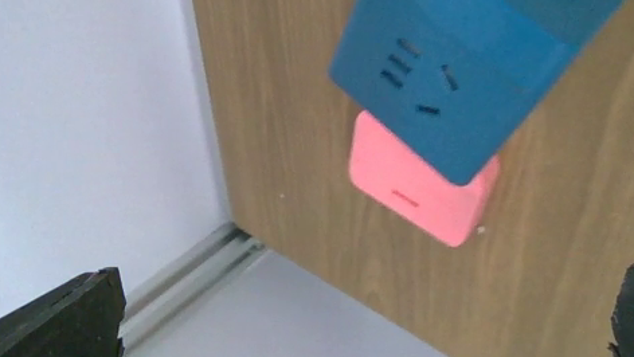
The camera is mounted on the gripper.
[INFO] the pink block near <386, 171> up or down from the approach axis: Down.
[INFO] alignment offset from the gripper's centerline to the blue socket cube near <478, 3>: Right by 1.1 inches; up by 1.6 inches.
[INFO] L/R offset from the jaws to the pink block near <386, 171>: Right by 0.4 inches.
